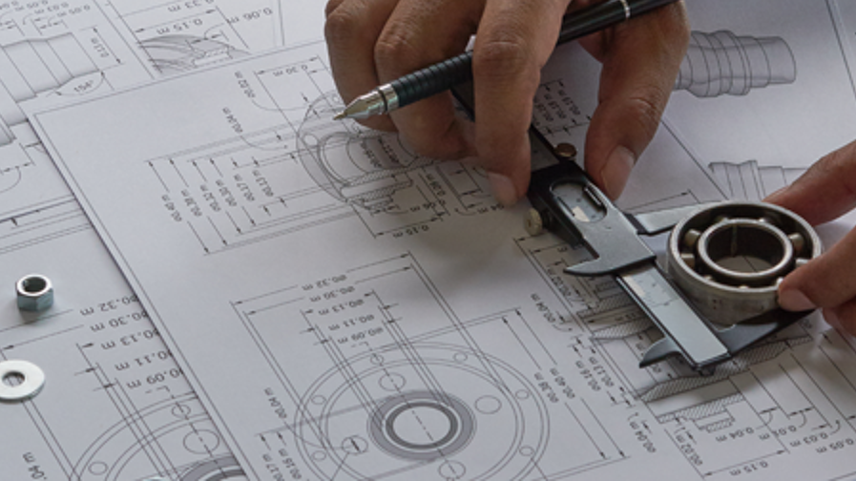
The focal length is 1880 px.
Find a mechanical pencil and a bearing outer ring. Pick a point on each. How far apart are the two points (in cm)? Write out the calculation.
Mechanical pencil: at (568, 32), depth ≈ 60.4 cm
Bearing outer ring: at (738, 257), depth ≈ 56.5 cm
Difference across the image ≈ 8.7 cm
Depth difference = 60.4 - 56.5 = 3.9 cm
Total distance = sqrt(difference across the image^2 + depth difference^2) = sqrt(8.7^2 + 3.9^2) = 9.5 cm
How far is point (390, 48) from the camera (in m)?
0.586
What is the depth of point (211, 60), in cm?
63.8
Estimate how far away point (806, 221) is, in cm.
57.6
